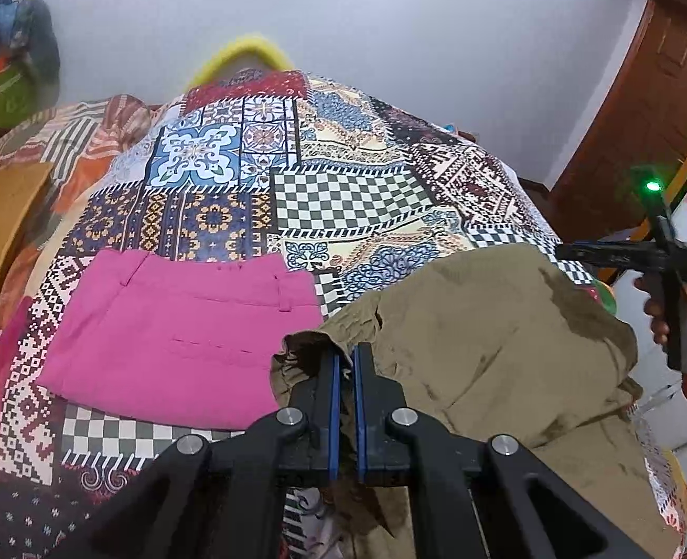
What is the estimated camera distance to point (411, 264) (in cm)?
31.4

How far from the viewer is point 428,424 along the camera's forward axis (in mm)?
73

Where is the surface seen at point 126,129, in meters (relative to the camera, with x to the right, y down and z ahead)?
(-0.502, -0.341, 0.560)

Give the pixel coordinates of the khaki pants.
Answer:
(476, 333)

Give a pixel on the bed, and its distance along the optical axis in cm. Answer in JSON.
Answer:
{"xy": [345, 197], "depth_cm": 42.4}

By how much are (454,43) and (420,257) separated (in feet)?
4.647

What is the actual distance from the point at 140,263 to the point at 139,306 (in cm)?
5.2

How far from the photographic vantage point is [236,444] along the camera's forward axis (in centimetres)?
6.7

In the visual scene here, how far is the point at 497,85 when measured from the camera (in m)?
1.355

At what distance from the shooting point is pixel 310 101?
495 millimetres

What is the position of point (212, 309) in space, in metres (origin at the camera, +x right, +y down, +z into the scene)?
(-0.113, 0.026, 0.262)

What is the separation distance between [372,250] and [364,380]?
10.89 inches

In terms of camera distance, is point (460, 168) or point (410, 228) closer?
point (410, 228)

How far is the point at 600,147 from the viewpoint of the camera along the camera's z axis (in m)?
1.483

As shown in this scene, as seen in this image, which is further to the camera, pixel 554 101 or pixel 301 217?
pixel 554 101

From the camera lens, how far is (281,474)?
63 mm

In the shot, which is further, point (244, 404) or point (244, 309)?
point (244, 309)

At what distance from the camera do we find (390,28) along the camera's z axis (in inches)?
41.35

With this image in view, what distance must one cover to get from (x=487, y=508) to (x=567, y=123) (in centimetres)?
242.5
